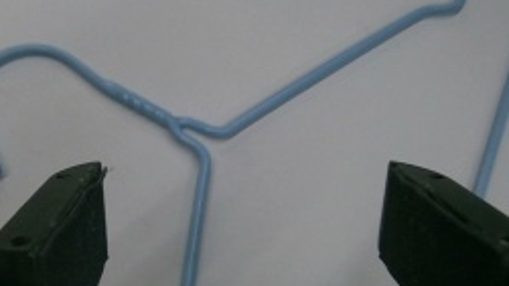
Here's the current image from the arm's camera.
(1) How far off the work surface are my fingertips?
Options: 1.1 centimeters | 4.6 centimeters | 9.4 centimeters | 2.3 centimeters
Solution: 4.6 centimeters
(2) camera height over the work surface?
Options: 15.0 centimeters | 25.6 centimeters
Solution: 15.0 centimeters
